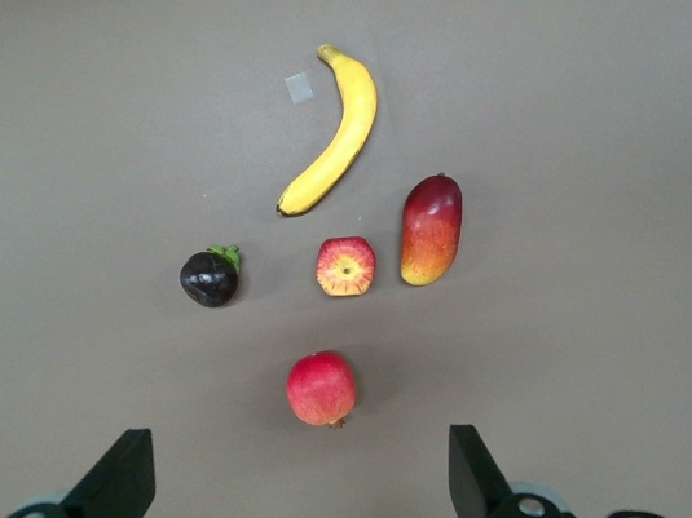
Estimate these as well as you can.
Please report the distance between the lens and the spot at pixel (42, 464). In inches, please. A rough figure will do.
24 inches.
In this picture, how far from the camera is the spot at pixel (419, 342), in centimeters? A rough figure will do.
59 centimeters.
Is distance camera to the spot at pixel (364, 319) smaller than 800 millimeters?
Yes.
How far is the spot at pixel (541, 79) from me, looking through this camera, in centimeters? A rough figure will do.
Maybe 55 centimeters.
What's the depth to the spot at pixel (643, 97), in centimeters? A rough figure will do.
It's roughly 56 centimeters from the lens.
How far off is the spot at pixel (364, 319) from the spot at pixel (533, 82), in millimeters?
Straight line: 329 millimeters.
